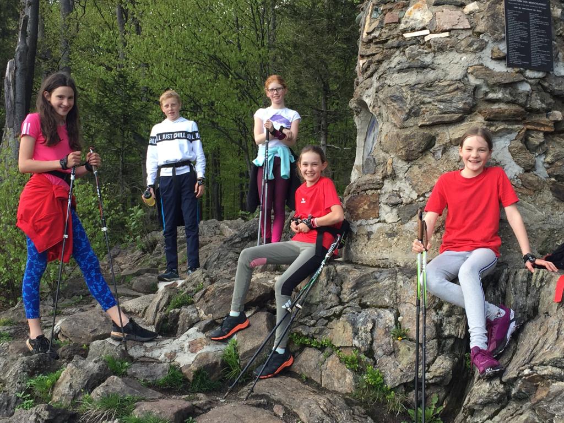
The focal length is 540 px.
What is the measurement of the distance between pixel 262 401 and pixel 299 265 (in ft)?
3.88

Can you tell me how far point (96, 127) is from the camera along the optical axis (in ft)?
43.8

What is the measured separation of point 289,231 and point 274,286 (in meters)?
2.62

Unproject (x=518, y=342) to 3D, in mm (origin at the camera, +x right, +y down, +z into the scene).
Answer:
(1655, 919, 3764)

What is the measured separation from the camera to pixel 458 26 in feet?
15.6

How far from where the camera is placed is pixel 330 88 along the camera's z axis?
13320 millimetres

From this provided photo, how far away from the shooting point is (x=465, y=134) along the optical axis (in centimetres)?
442

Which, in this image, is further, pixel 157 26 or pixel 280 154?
pixel 157 26

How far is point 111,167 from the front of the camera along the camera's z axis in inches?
561

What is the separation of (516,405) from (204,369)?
2.35 metres

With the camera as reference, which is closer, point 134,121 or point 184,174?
point 184,174

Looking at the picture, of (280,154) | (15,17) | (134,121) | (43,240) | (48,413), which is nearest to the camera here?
(48,413)

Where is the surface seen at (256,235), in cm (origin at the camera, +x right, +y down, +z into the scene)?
(-36, 34, 754)

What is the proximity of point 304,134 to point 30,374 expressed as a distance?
40.6 ft

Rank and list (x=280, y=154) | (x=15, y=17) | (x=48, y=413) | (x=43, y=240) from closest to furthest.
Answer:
(x=48, y=413) → (x=43, y=240) → (x=280, y=154) → (x=15, y=17)

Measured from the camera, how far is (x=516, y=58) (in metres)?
4.66

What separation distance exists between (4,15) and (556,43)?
16.4 m

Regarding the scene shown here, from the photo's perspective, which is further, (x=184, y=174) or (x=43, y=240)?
(x=184, y=174)

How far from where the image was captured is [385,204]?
16.3ft

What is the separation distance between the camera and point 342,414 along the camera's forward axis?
3766 millimetres

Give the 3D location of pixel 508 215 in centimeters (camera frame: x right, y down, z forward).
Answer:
(173, 3, 411)

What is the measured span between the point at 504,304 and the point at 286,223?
3.87 meters

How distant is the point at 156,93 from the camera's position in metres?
18.1
